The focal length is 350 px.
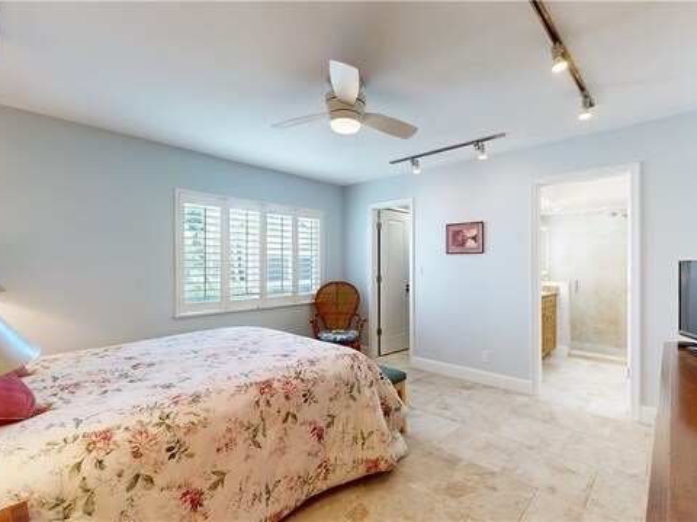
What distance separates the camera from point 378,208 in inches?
186

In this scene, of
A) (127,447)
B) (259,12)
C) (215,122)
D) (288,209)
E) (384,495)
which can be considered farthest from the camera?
(288,209)

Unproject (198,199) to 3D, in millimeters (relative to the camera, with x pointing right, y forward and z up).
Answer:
(-1503, 3696, 628)

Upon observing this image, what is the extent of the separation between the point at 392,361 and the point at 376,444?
8.70ft

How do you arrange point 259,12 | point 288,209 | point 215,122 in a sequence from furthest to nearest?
point 288,209 > point 215,122 > point 259,12

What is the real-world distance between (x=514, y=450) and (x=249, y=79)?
301cm

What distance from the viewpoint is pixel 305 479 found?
73.2 inches

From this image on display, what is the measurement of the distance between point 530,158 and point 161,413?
3.50 m

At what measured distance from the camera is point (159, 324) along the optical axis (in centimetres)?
343

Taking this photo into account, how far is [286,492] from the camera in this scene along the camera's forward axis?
1.79 meters

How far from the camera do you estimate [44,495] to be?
1.19 meters

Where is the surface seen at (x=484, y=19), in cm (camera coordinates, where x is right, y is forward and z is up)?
(64, 157, 112)

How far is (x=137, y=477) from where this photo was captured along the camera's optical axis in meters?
1.35

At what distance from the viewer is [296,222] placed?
14.9ft

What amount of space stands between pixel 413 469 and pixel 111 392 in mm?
1735

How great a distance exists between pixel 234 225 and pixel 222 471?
281 cm

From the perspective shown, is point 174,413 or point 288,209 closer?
point 174,413

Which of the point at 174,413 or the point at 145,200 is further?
the point at 145,200

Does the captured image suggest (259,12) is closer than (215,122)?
Yes

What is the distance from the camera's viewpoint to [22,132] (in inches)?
110

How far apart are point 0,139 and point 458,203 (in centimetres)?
390

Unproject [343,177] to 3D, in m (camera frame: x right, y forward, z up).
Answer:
(-0.04, 4.60, 1.10)

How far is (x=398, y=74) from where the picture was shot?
205 centimetres
